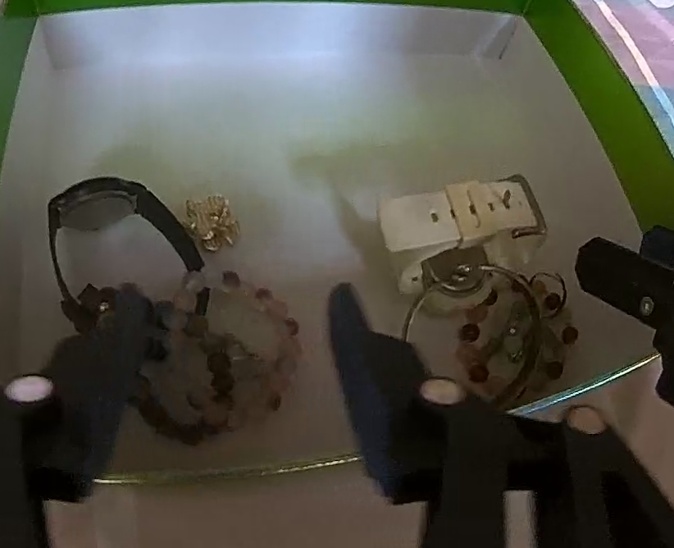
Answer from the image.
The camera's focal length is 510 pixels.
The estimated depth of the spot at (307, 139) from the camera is 234 mm.
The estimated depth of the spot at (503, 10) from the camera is 252 mm.
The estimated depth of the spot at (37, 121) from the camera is 190 mm.
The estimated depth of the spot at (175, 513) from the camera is 159 mm.
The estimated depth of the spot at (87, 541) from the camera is 146 mm.
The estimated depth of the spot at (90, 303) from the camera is 153 mm.
